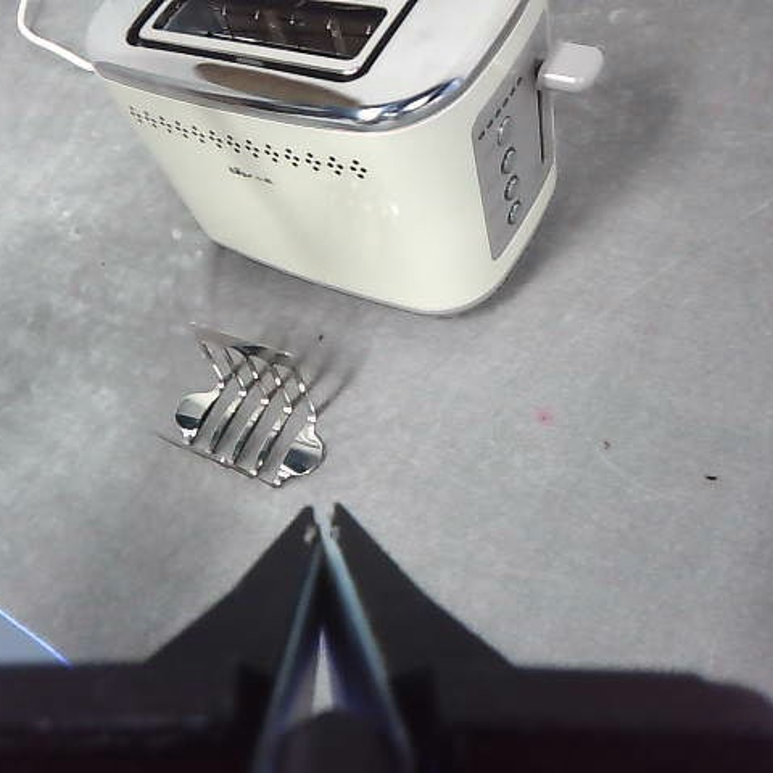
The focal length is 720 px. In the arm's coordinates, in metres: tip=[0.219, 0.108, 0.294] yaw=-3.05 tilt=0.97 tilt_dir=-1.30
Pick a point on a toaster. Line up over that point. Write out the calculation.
Toaster: pixel (355, 145)
Going straight down, the gripper lands at: (464, 753)
Gap right in the picture ~ -0.014 m
Gap up in the picture ~ 0.238 m
Picture right, in the arm's axes = (cos(yaw), sin(yaw)) = (cos(-3.05), sin(-3.05)) = (-0.996, -0.091)
Picture up, in the arm's axes = (-sin(yaw), cos(yaw)) = (0.091, -0.996)
Move = gap right * picture right + gap up * picture up = -0.014 * (-0.996, -0.091) + 0.238 * (0.091, -0.996) = (0.036, -0.236) m
New position = tip + move = (0.219, 0.108) + (0.036, -0.236) = (0.255, -0.128) m
Length of the move = sqrt(0.036**2 + (-0.236)**2) = 0.239 m
Lined up before the move (within 0.02 m)? 0.239 >= 0.02, so no
